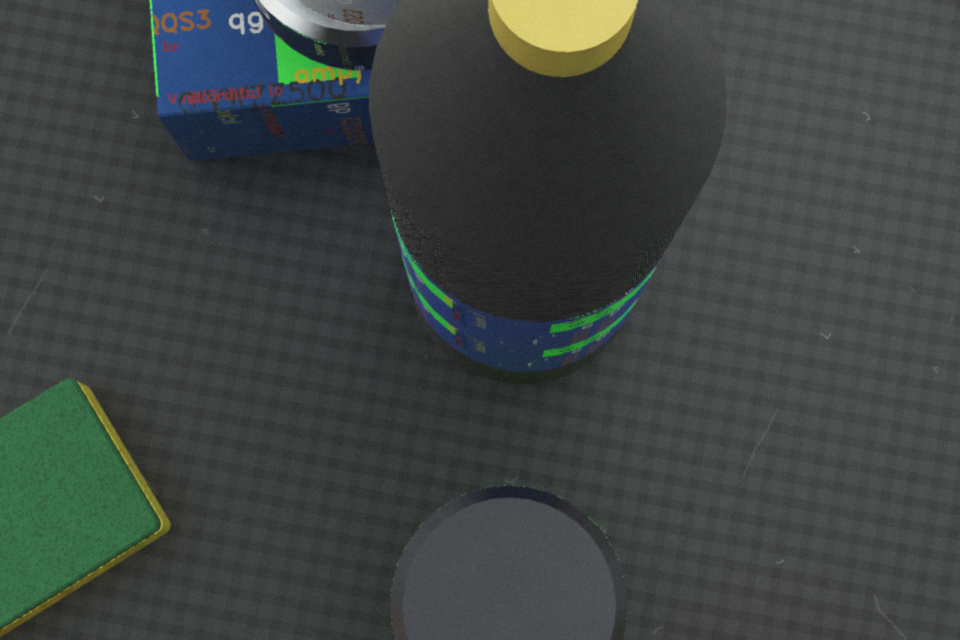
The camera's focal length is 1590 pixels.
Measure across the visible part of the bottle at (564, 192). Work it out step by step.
Actual size: about 7.7 cm
Edges: (387, 192), (699, 192)
Size in pixels = 699 - 387 = 312 px
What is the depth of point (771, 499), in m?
0.605
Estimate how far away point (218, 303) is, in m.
0.617
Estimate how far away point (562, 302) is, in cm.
42.8
